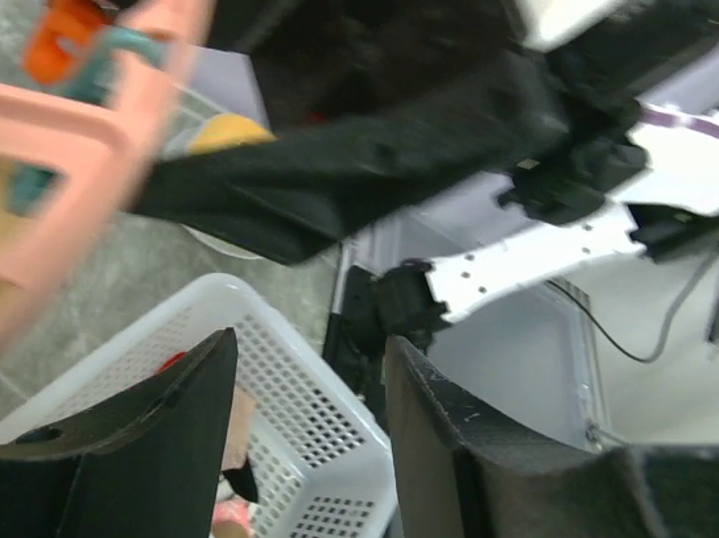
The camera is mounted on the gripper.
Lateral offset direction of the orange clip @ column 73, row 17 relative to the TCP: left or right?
left
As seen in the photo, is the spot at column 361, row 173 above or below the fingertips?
above
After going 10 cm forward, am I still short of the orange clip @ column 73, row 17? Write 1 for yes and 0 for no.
0
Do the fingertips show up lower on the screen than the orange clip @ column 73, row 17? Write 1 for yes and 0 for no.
1
